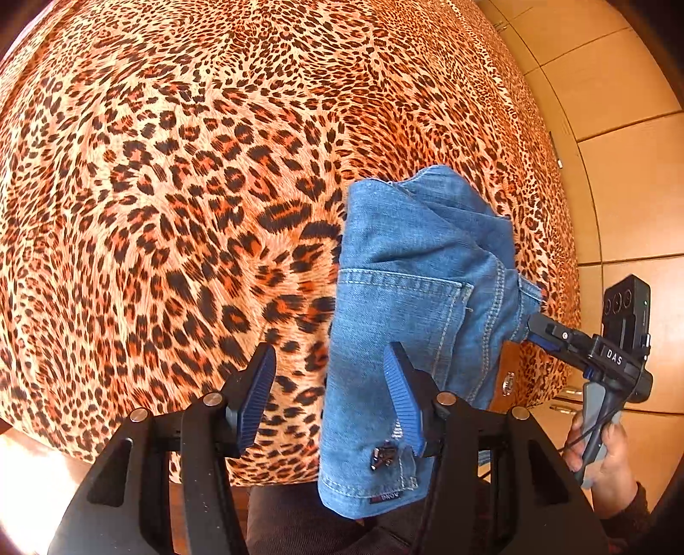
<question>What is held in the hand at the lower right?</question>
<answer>It is a hand-held gripper device, mostly black, marked "DAS".</answer>
<question>Where along the depth axis is the leopard-print bed @ (171, 171), counting from the camera in m? Digits only.</question>
<answer>0.154</answer>
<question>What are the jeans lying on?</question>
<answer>A leopard-print cover</answer>
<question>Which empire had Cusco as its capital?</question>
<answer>The Inca Empire</answer>
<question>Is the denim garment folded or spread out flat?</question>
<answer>Folded</answer>
